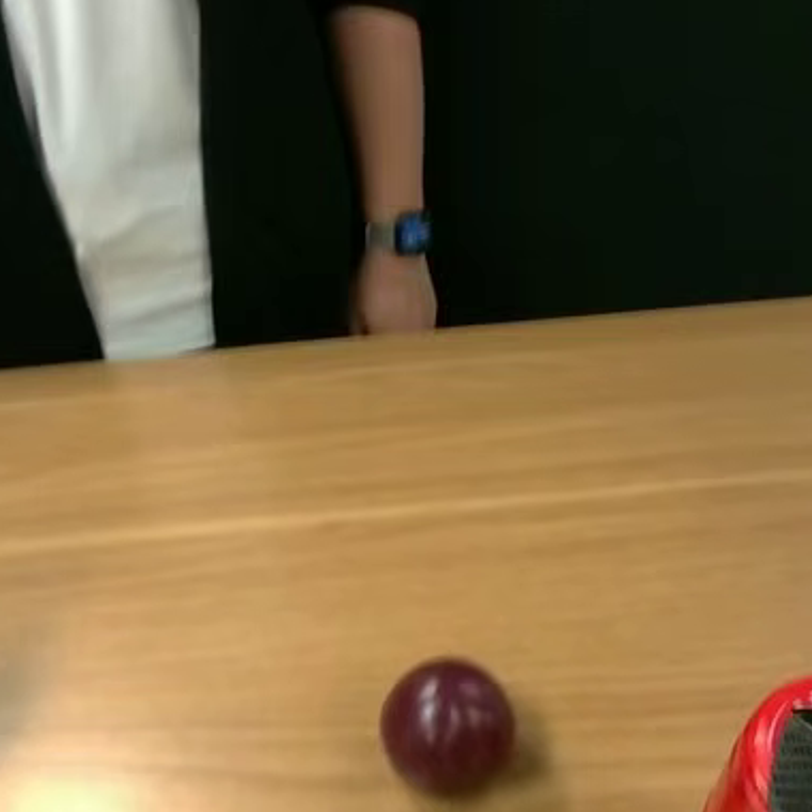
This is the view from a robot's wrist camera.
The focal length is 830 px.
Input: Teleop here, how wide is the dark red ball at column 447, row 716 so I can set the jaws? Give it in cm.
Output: 5.0
